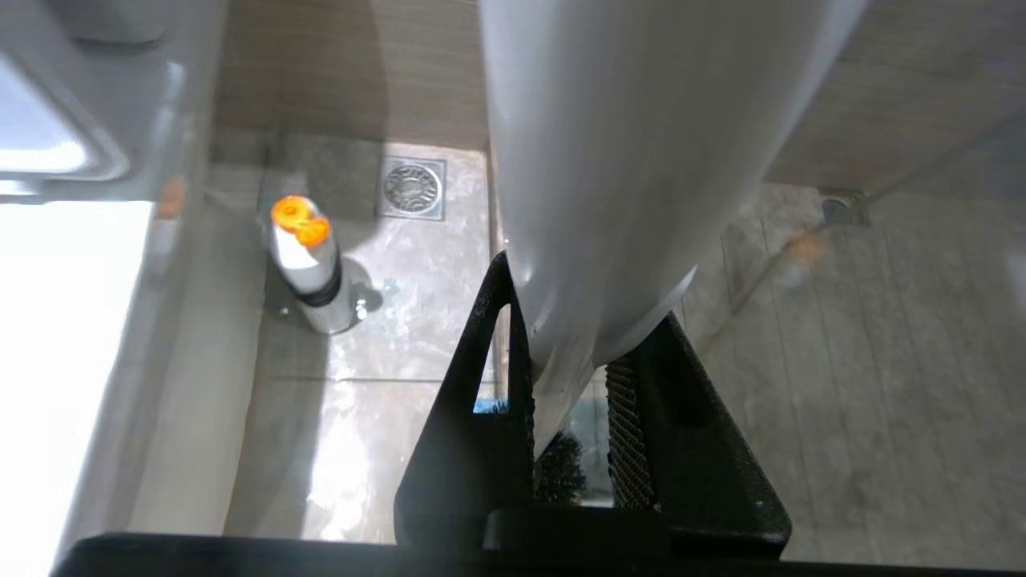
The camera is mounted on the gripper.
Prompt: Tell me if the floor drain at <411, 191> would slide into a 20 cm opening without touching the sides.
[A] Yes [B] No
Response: A

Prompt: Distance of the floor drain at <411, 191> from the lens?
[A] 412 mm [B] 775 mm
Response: B

